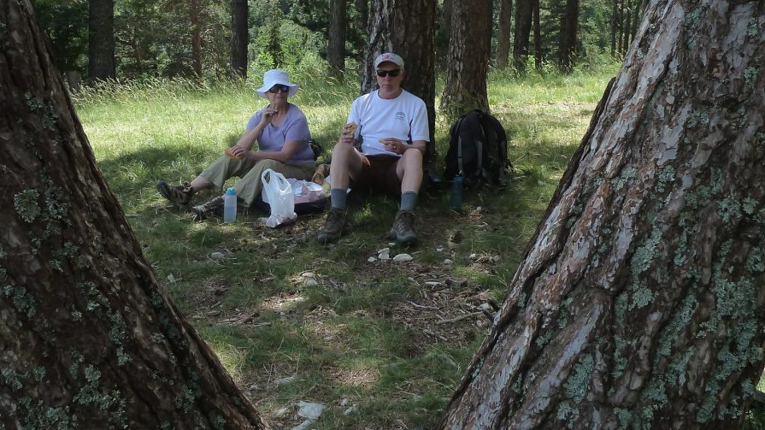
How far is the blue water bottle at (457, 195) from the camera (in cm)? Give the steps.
Opposite edges: (458, 174), (456, 211)
Actual size ≈ 27.8 cm
Size in the image = √((458 - 456)² + (211 - 174)²) = 37 px
Focal length ≈ 700 px
Depth = focal length × actual size / size in the image = 700 × 27.8 / 37 = 525.9 cm
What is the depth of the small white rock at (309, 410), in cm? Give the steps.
Opposite edges: (297, 405), (324, 408)
Actual size ≈ 10.8 cm
Size in the image = √((324 - 297)² + (408 - 405)²) = 27 px
Depth = focal length × actual size / size in the image = 700 × 10.8 / 27 = 280.0 cm
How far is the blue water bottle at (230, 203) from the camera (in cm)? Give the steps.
Opposite edges: (230, 187), (230, 222)
Actual size ≈ 27.0 cm
Size in the image = 222 - 187 = 35 px
Depth = focal length × actual size / size in the image = 700 × 27.0 / 35 = 540.0 cm
